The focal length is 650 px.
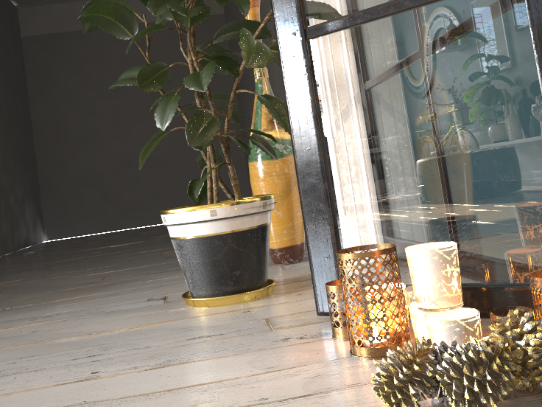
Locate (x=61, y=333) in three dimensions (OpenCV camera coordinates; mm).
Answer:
(-582, 359, 1832)

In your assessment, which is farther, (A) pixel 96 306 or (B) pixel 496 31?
(A) pixel 96 306

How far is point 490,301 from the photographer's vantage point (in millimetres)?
1299

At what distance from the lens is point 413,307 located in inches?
44.5

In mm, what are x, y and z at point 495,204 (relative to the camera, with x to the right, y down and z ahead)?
(433, 1, 1279)

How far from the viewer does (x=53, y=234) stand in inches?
322

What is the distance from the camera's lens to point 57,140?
8165mm

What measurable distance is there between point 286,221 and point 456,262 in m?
1.56

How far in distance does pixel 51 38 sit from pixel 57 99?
789 mm

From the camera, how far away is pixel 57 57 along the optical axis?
26.7ft

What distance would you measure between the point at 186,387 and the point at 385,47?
0.79m

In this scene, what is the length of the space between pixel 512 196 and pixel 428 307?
14.0 inches

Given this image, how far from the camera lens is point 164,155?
8349mm

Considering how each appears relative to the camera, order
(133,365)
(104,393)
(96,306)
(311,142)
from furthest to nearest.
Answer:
(96,306) > (311,142) > (133,365) > (104,393)

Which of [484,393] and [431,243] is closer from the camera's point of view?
[484,393]

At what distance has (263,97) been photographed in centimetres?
192

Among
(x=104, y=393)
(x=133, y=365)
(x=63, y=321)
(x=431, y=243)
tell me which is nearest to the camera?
(x=431, y=243)

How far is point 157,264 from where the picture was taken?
3351 millimetres

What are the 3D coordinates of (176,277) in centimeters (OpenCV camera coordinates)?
(-39, 30, 272)

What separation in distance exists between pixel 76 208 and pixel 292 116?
23.5ft

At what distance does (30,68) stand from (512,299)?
7.92 metres

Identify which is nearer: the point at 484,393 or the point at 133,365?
the point at 484,393

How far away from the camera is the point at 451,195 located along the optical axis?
1.33m
